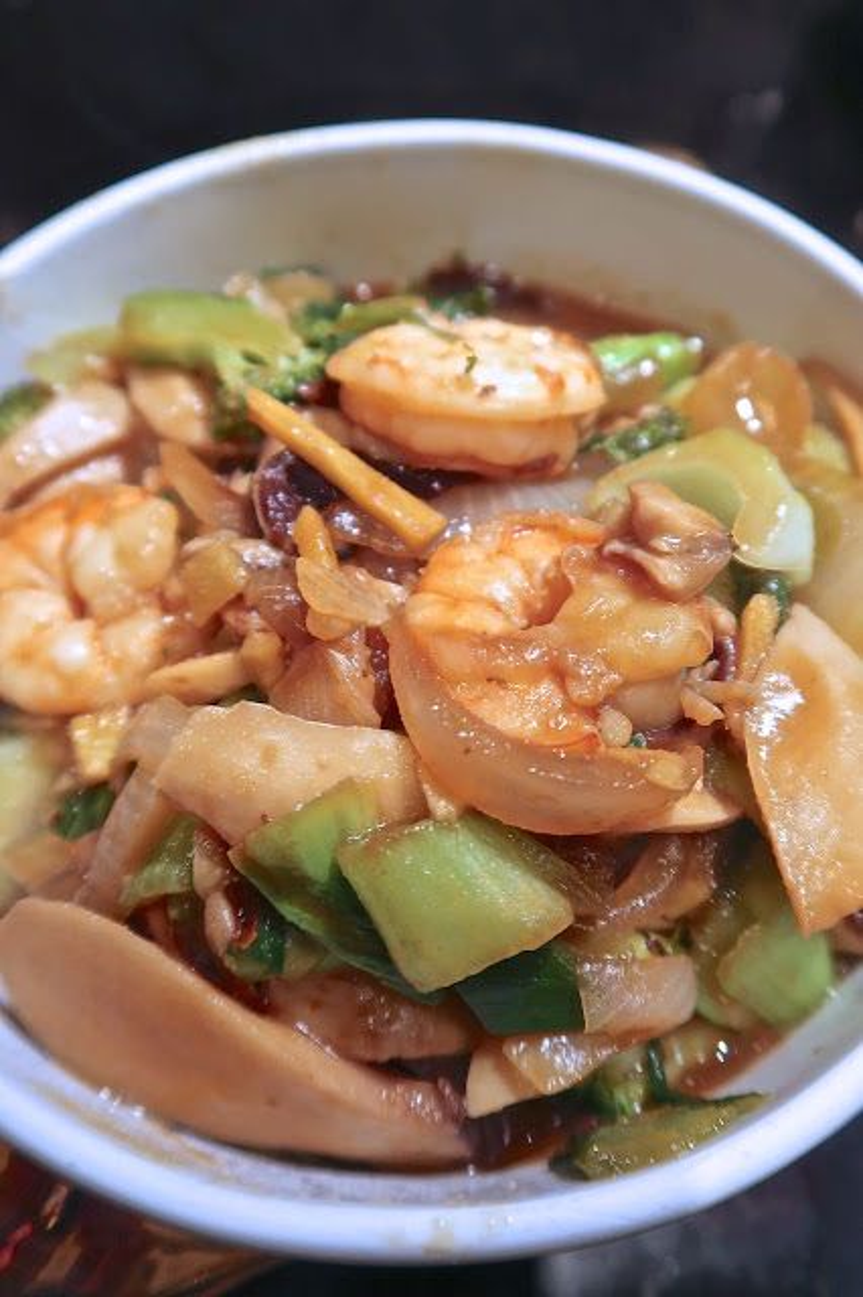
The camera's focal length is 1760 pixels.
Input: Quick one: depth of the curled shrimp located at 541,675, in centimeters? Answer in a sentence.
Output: Its depth is about 27.5 centimeters.
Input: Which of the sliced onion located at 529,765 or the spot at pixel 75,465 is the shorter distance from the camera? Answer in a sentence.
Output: That would be the sliced onion located at 529,765.
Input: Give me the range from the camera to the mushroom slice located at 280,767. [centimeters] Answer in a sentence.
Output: It's roughly 27.4 centimeters from the lens.
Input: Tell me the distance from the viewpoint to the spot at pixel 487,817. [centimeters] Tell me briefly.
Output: Estimated at 27.0 centimeters.
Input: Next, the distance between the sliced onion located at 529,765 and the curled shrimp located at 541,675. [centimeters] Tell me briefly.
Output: 1.7 centimeters
